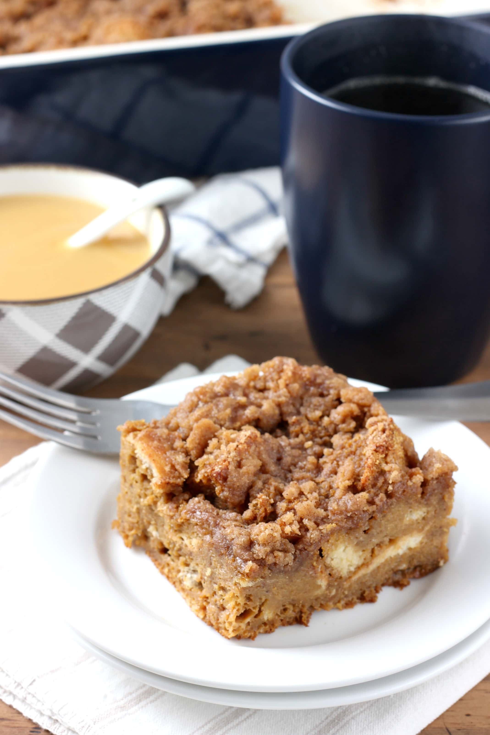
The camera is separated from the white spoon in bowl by 0.54 m.
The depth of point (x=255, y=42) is 0.59 m.
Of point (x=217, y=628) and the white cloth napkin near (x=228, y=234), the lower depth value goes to point (x=217, y=628).
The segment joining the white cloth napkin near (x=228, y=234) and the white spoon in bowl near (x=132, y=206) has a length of 0.09 m.
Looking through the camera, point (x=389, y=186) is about 0.48 m away.
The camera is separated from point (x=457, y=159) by 0.47 m.
